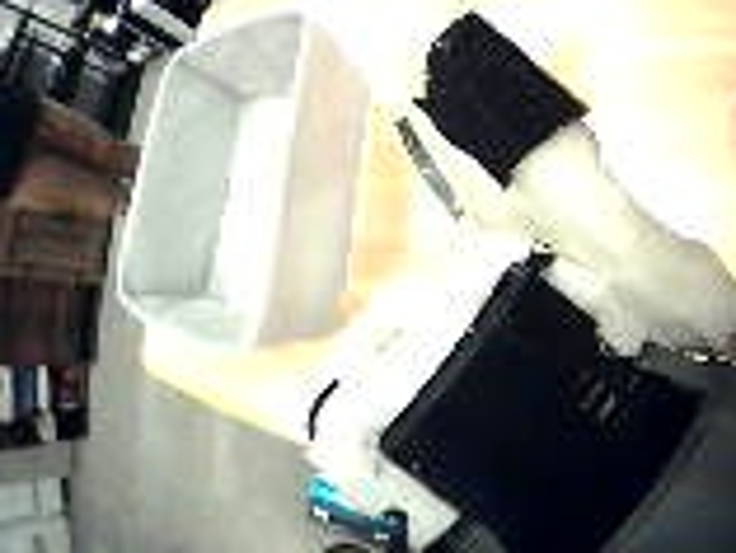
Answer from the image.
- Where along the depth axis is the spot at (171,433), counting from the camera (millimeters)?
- Looks like 1594 mm.
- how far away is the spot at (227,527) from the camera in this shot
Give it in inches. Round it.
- 56 in, roughly.
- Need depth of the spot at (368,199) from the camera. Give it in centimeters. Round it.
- It's about 42 cm away.
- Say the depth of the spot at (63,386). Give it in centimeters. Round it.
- Close to 180 cm.
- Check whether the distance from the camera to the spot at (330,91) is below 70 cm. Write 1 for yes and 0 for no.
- 1
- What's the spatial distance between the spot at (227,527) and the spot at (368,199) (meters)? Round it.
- Best guess: 1.77 m.
